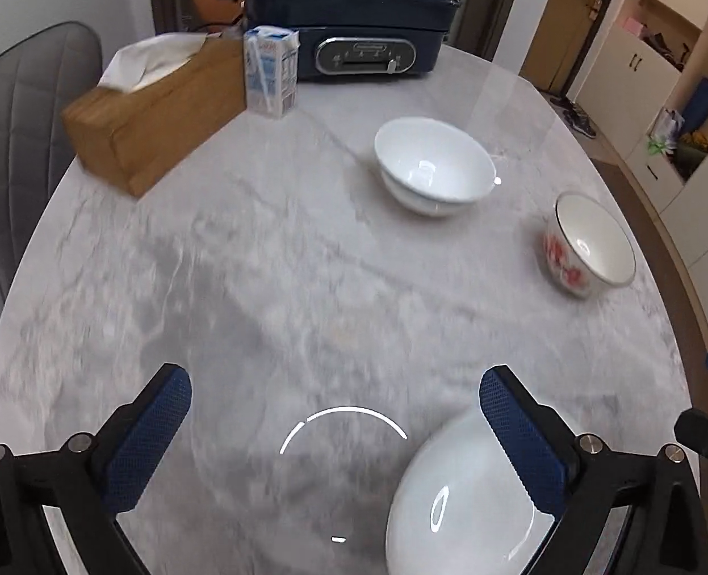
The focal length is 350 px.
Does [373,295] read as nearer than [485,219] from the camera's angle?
Yes

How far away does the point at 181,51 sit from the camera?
0.285m

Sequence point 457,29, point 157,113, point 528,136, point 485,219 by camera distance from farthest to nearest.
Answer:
1. point 457,29
2. point 528,136
3. point 485,219
4. point 157,113

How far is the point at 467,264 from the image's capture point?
312 millimetres

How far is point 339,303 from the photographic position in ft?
0.898

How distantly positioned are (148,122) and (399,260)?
26.5 centimetres

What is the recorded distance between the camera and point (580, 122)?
7.138ft

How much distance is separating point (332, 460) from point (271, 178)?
262 mm

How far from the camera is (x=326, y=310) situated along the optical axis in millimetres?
269

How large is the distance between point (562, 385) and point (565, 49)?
10.498ft

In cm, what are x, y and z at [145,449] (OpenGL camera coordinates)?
(-5.2, -4.2, -7.1)

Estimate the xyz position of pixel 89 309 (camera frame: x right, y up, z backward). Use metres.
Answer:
(-0.221, -0.021, -0.234)

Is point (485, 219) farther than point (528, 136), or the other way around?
point (528, 136)

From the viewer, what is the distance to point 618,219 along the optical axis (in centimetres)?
40.2

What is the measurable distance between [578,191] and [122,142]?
552 mm

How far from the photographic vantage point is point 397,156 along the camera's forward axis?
1.024 ft

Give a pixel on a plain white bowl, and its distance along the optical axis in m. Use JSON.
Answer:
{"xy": [431, 166], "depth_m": 0.337}

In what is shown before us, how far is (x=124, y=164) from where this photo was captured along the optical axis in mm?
256
